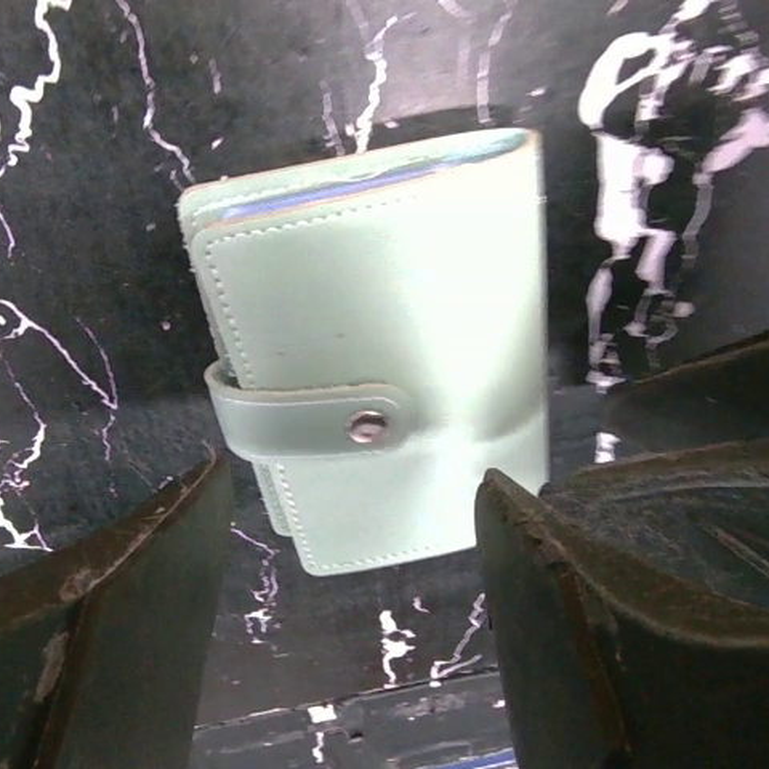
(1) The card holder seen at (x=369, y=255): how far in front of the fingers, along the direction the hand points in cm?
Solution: 2.9
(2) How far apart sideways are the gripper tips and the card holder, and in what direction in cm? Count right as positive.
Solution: +0.4
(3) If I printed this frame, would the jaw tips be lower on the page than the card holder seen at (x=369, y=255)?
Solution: yes
